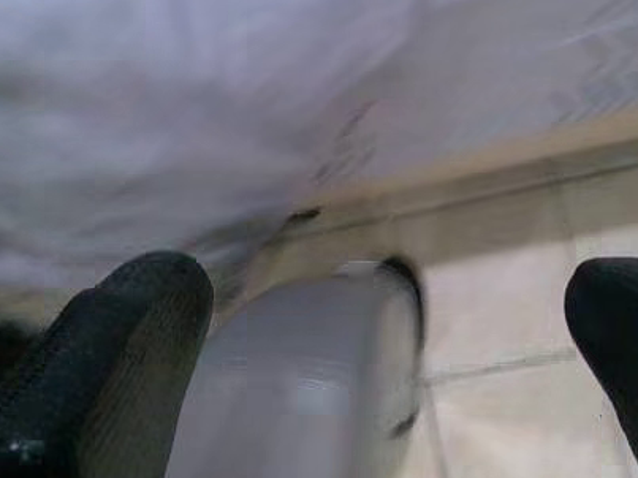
**Question:** Find the depth of the spot at pixel <558, 440>. In inches, please. Number only.
**Answer:** 24.1

**Question:** Which has the lower depth value, the spot at pixel <463, 67> or the spot at pixel <417, 445>?
**Answer:** spot at pixel <463, 67>

**Question:** please estimate depth for the spot at pixel <143, 360>
In inches, please. Number only.
**Answer:** 3.0

